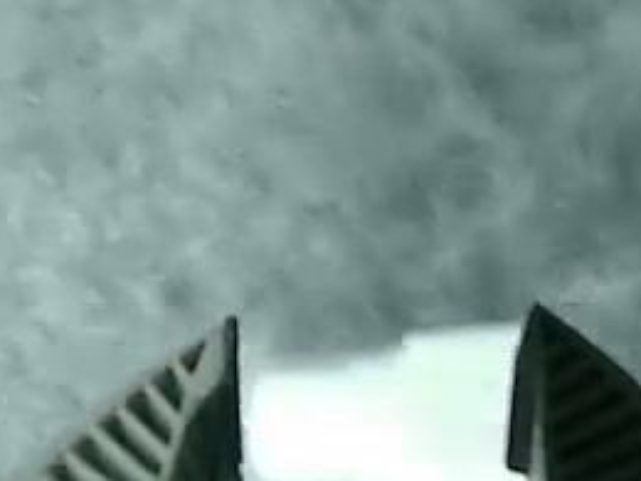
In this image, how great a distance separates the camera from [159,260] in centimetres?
15.6

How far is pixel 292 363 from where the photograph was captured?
0.506 ft

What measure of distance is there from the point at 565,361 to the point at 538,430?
12 millimetres

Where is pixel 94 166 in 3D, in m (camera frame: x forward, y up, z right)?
(0.156, 0.010, -0.031)

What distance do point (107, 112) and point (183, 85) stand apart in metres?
0.012

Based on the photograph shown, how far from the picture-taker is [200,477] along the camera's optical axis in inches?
4.33

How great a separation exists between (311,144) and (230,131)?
0.037 feet

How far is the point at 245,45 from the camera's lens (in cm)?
14.8

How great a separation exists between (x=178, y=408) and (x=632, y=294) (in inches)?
2.47

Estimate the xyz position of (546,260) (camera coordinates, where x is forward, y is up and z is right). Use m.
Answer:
(0.144, -0.003, 0.030)

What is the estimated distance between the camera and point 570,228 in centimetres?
14.3

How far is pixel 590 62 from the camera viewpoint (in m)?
0.139

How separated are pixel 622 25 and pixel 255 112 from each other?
49 mm

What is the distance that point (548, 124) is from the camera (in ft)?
0.464

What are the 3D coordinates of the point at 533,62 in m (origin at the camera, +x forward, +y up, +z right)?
(0.141, 0.023, 0.027)

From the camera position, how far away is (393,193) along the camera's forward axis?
14.7cm

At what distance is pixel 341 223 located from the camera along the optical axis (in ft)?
0.491
